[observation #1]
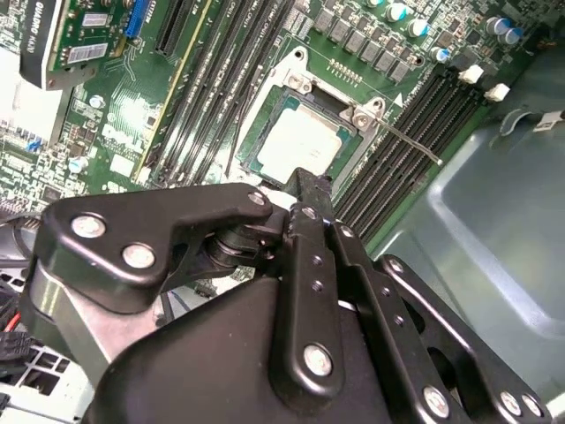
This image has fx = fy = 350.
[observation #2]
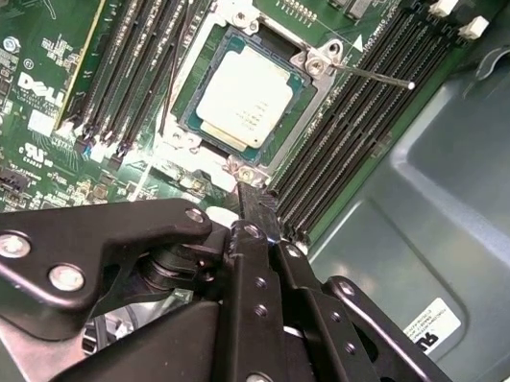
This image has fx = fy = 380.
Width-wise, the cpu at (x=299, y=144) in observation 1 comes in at 0.04 meters.
